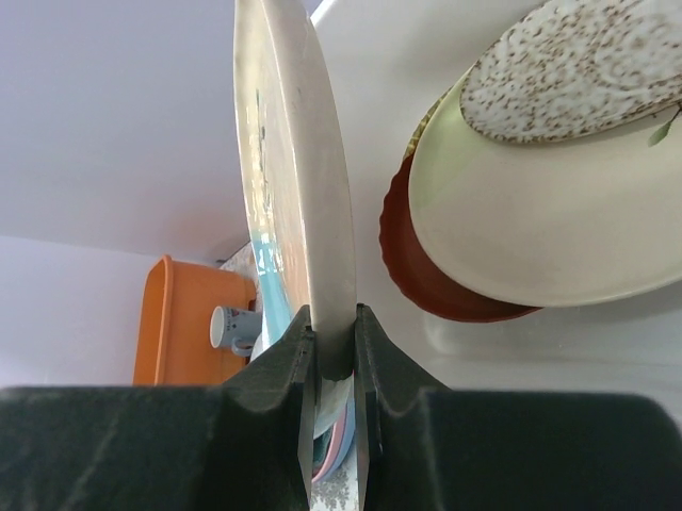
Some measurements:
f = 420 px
Operator: Give me the depth of the spot at 100,161. Answer in centimeters. Answer in JSON.
Robot: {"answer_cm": 58}
Operator: Tell me how far into the scene the spot at 254,379 sits, measured from the camera. Answer in centimeters. Answer in JSON.
Robot: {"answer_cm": 8}
Operator: In terms of distance from the camera, does the spot at 464,187 exceed the spot at 341,58? Answer in JSON.
Robot: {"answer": false}
Operator: How far apart are the spot at 211,199 and the spot at 254,379 in real space, point to point, in centimeters? Answer in JSON.
Robot: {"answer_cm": 67}
Operator: The spot at 211,199 closer than the spot at 493,100? Answer in JSON.
Robot: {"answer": false}
Operator: Tell me how far into the scene the spot at 444,73 sits, measured from the camera. Answer in centimeters. Answer in JSON.
Robot: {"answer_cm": 34}
